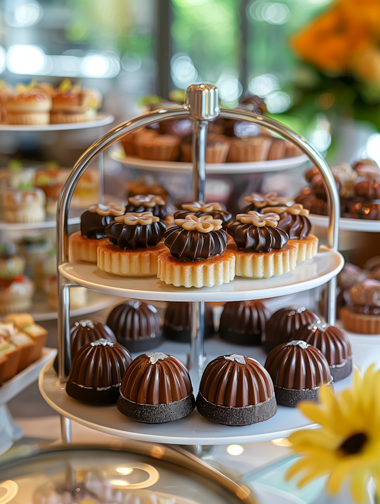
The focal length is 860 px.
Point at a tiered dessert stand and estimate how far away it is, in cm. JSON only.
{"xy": [160, 292], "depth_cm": 56.0}
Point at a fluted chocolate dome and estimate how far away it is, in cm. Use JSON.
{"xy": [98, 372], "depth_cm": 61.6}
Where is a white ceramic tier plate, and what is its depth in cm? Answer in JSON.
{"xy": [181, 426], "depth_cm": 58.6}
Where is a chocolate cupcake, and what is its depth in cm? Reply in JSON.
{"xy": [236, 391], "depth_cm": 58.1}
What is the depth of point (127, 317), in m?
0.713
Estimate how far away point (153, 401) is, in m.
0.582
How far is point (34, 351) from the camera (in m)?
0.791
